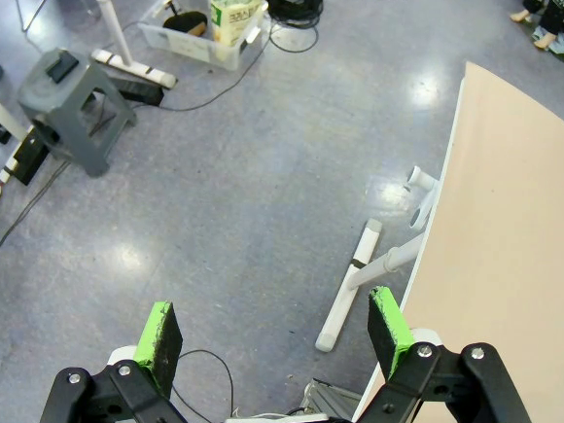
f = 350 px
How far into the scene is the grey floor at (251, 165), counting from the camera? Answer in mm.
1412
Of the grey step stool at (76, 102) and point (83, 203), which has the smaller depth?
grey step stool at (76, 102)
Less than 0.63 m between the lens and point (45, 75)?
nope
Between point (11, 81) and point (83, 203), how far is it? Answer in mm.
1162
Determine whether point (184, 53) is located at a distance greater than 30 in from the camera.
yep
